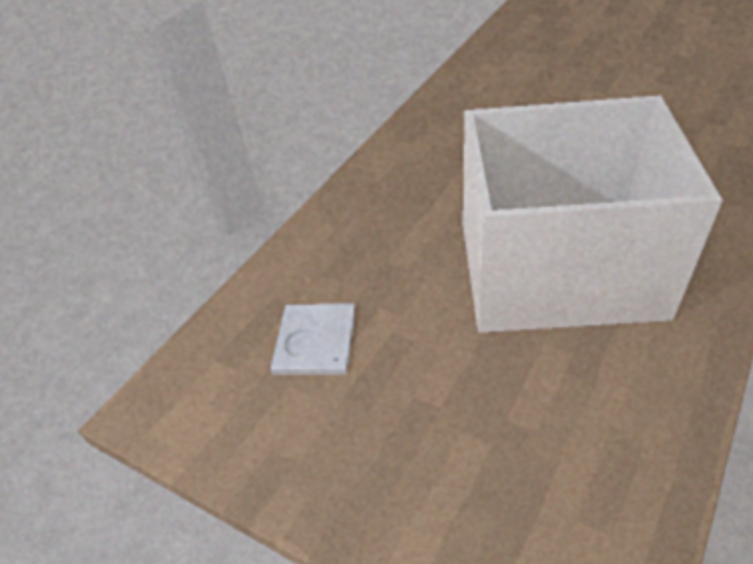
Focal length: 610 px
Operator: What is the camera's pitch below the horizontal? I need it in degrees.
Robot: About 44 deg
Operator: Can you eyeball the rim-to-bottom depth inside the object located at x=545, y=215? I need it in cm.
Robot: About 15 cm
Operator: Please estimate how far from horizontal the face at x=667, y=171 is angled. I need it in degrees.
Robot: About 90 deg
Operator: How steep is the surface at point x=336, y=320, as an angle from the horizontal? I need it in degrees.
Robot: About 0 deg
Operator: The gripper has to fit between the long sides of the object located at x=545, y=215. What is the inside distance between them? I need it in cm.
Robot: About 16 cm
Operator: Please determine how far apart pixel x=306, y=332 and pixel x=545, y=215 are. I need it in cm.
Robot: About 28 cm
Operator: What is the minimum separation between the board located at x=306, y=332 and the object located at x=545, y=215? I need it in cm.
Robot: About 13 cm
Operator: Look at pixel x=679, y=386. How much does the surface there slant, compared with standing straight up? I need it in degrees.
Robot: About 90 deg
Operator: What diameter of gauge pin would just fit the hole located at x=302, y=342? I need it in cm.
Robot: About 4 cm
